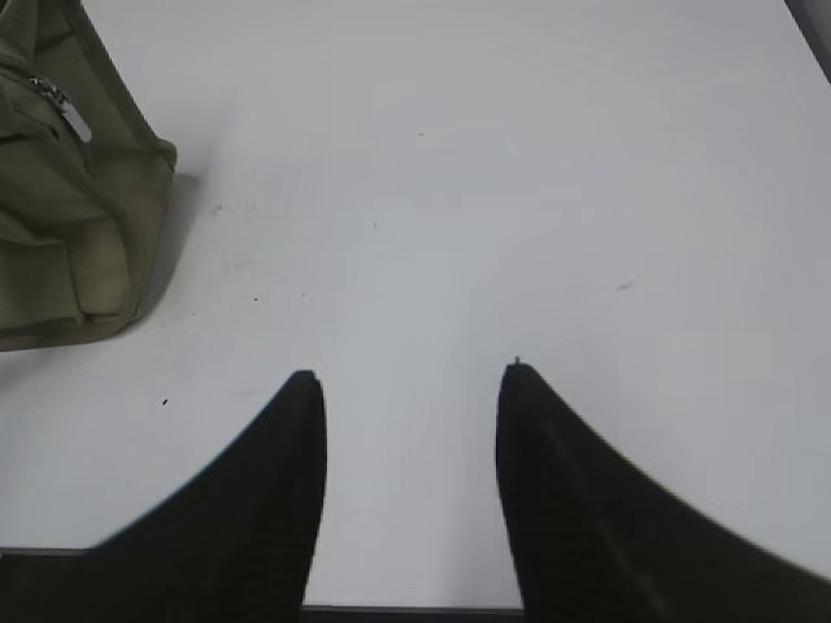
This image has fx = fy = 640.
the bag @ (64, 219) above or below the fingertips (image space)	above
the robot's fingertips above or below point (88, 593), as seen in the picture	above
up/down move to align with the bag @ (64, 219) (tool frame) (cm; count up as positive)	-4.2
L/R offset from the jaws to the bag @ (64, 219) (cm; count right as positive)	-19.2
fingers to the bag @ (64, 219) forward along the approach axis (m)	0.252
